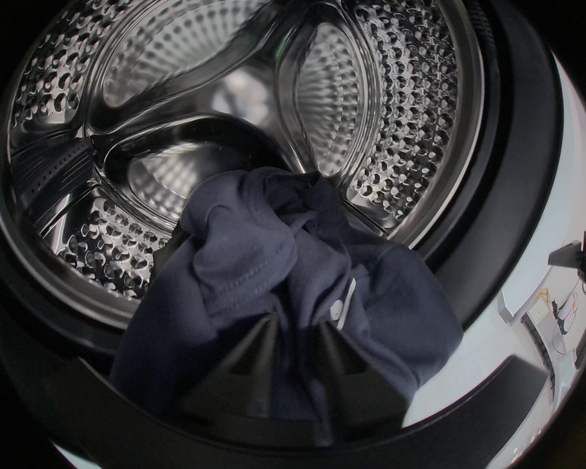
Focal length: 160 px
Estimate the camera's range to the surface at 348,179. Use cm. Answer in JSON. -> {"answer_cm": 31.1}
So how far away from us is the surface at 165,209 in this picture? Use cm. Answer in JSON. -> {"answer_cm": 22.8}
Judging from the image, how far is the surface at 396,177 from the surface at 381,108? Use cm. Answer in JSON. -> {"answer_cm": 14.0}
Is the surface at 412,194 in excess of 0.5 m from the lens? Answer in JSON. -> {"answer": false}
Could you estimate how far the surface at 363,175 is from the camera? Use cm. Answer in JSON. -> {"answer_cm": 29.2}
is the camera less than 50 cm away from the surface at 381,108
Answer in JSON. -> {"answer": true}
